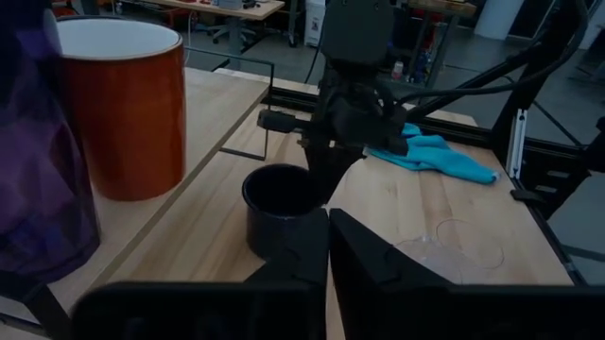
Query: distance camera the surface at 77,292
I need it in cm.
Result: About 18.1 cm
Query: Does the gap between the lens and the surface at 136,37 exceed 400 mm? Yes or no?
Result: No
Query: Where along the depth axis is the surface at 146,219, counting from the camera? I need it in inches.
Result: About 9.3 in
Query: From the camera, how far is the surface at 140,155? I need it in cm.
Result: About 22.3 cm
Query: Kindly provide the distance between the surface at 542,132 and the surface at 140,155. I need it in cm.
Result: About 374.6 cm
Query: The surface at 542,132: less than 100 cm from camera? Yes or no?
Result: No
